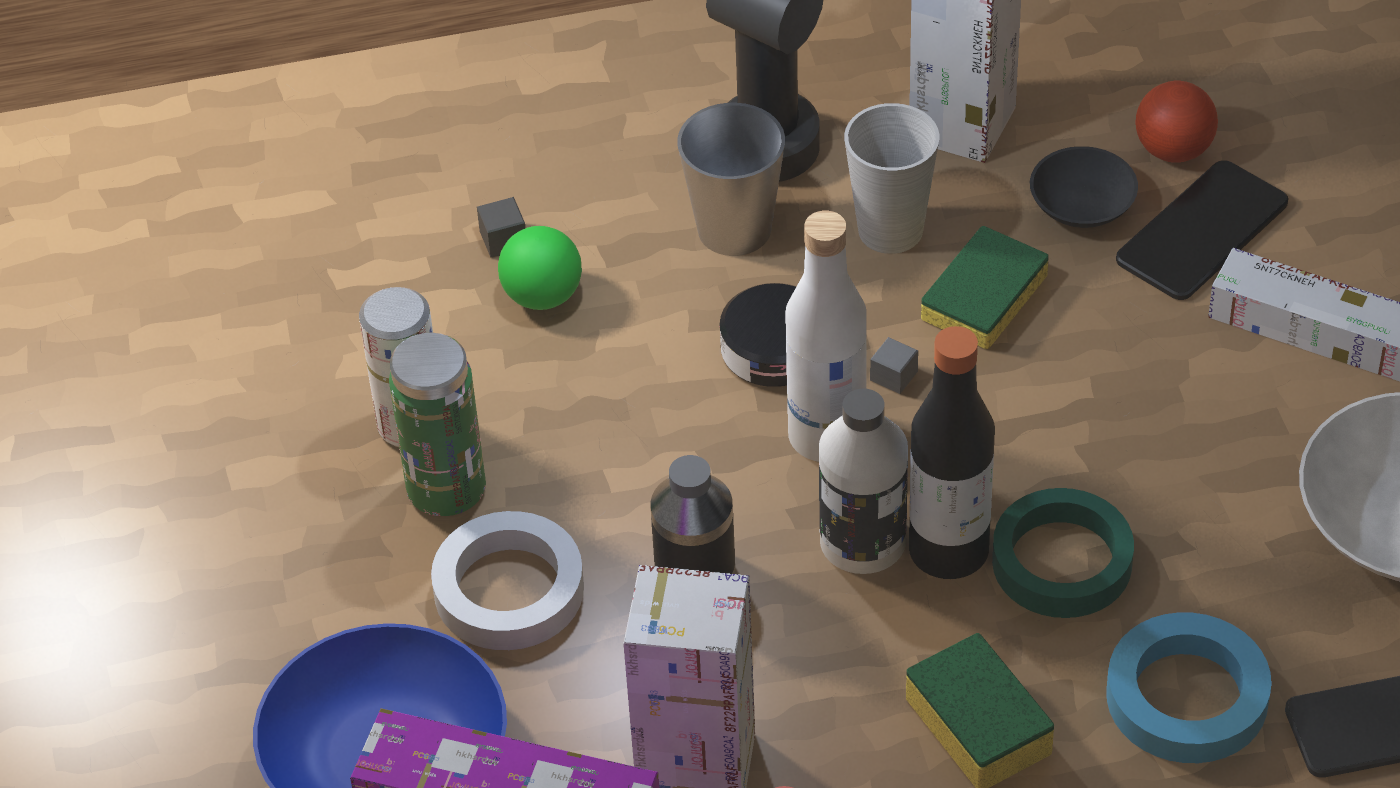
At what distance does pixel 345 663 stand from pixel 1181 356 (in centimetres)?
69.9

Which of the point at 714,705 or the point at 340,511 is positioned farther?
the point at 340,511

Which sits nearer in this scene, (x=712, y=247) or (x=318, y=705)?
(x=318, y=705)

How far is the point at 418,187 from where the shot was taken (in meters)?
2.788

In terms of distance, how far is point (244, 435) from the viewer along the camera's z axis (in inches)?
103.10

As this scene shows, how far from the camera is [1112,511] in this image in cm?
251.0

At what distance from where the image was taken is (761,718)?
2427 mm

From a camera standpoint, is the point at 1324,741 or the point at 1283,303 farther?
the point at 1283,303

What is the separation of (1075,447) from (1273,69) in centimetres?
45.4

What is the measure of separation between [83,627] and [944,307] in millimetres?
708

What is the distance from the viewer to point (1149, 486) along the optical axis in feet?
8.382

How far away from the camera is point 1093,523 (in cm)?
252.1

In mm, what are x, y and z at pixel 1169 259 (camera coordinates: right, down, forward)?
(375, -107, 2696)

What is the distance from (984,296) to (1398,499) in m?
0.360

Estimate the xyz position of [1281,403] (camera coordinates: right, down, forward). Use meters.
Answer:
(0.449, 0.007, 2.604)

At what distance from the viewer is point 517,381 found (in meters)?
2.646

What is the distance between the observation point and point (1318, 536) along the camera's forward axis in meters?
2.518
